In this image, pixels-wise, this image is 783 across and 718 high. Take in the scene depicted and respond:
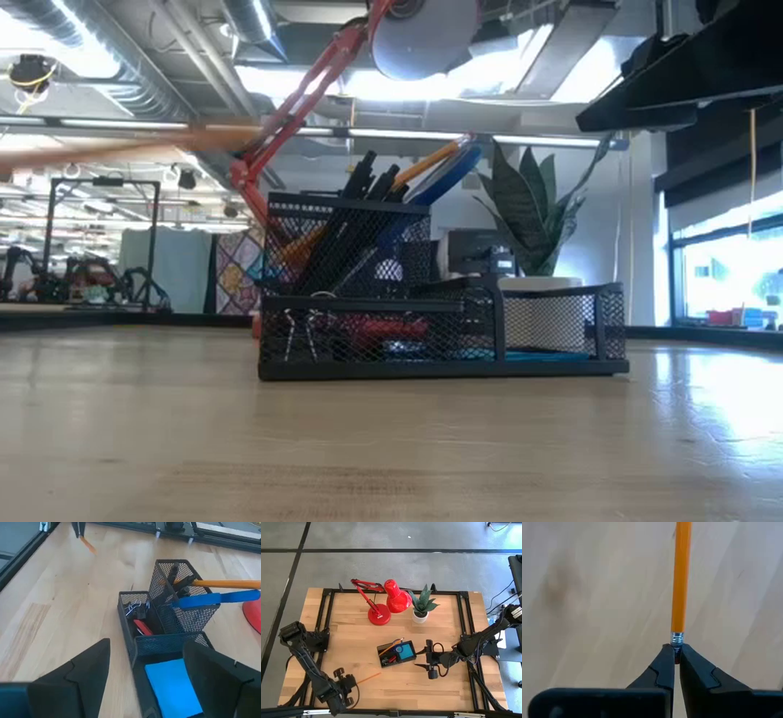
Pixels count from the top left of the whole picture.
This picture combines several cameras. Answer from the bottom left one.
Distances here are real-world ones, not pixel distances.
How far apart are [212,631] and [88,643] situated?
224 millimetres

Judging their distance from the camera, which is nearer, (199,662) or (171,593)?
(199,662)

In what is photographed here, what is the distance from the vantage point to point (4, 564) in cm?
36.3

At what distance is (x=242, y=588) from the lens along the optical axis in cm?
16.2

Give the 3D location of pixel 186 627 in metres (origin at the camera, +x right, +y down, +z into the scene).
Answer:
(0.077, 0.010, 0.242)

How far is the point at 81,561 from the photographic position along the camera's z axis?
41.5 cm

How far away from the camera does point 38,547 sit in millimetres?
436

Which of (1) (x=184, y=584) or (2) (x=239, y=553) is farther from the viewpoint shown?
(2) (x=239, y=553)

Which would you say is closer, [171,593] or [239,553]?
[171,593]

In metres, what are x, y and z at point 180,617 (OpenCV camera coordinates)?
(0.066, -0.003, 0.234)

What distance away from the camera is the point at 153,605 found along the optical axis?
287 mm

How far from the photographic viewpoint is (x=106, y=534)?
524mm

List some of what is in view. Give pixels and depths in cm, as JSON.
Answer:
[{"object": "red eraser", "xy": [142, 627], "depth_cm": 27.4}, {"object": "organizer", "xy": [161, 619], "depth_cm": 26.5}]

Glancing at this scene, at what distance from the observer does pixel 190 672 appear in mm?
96

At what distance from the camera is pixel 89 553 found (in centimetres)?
44.2

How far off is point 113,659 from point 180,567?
17.3 centimetres

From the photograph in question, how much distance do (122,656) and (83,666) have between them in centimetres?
20.0

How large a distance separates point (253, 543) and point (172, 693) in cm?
68.1
